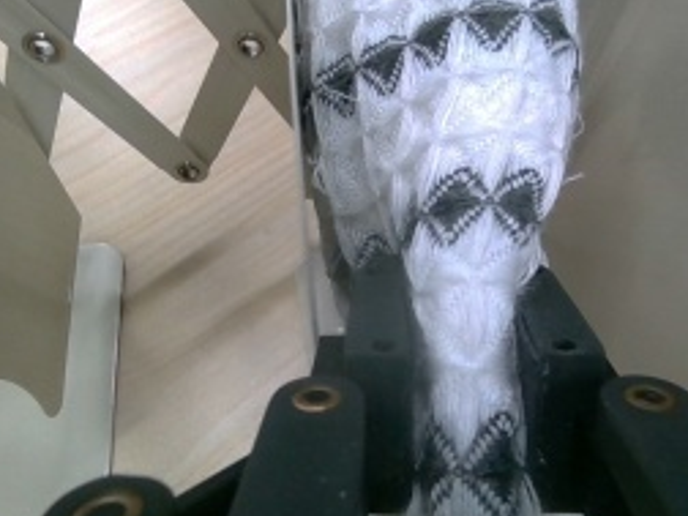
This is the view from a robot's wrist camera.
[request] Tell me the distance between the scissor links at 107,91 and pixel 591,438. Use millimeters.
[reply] ~155 millimeters
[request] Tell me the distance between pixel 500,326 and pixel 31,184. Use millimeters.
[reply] ~155 millimeters
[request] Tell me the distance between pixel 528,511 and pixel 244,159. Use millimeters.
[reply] ~213 millimeters
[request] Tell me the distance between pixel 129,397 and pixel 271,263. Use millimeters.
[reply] ~71 millimeters
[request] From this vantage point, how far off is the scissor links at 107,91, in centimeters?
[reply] ~17.1 centimeters
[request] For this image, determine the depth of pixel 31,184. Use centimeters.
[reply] ~18.3 centimeters
